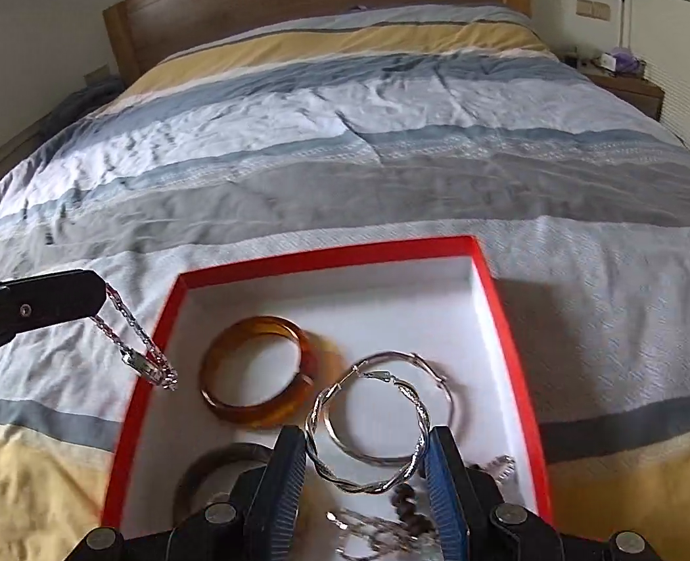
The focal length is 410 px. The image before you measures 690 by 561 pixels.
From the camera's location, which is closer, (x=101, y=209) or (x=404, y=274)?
(x=404, y=274)

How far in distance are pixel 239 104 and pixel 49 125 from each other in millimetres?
1485

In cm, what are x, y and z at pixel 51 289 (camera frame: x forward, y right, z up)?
(12.2, -10.9, 0.1)

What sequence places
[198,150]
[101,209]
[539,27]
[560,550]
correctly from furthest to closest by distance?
[539,27]
[198,150]
[101,209]
[560,550]

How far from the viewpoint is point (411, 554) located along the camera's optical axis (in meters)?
0.149

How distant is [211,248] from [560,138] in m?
0.453

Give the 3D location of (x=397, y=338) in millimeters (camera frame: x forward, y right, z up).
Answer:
(246, 32, -35)

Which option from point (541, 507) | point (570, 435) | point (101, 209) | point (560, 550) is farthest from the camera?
point (101, 209)

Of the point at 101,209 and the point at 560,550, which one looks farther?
the point at 101,209

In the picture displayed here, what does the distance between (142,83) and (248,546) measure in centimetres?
162.3

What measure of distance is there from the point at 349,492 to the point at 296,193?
30.7 cm

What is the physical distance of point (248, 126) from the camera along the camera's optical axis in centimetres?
66.0

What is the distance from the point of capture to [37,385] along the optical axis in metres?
0.265

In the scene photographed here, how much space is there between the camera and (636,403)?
17.7 centimetres

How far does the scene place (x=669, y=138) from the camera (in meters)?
0.469

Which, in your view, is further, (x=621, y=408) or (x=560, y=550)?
(x=621, y=408)

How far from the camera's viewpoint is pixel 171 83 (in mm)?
1207

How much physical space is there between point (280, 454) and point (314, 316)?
0.169 m

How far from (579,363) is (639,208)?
0.221 metres

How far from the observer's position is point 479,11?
1.159 m

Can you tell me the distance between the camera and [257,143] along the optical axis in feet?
1.894

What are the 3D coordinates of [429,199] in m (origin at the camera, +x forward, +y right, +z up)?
(0.357, 0.075, 0.074)

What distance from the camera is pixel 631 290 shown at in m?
0.237
